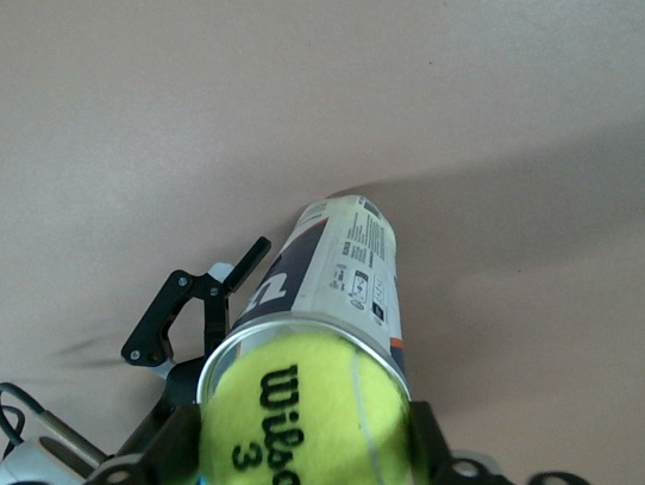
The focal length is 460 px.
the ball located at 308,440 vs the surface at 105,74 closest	The ball located at 308,440.
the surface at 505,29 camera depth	11.7 inches.
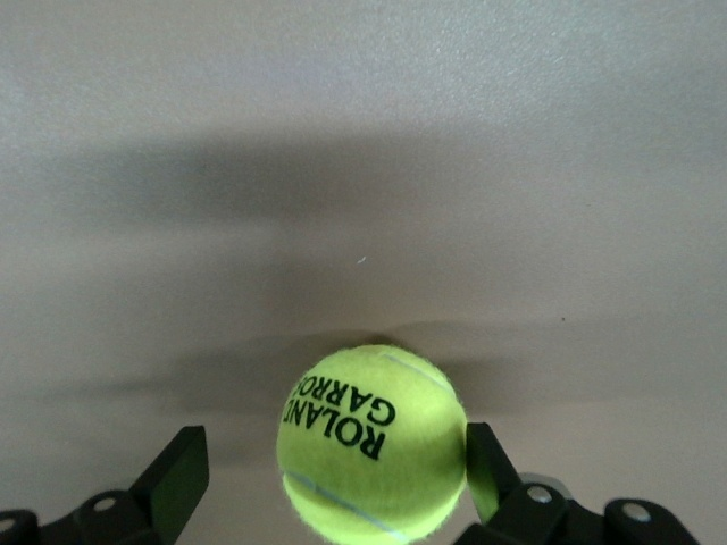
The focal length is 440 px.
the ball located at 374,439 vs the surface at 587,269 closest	The ball located at 374,439.
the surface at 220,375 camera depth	7.5 inches.
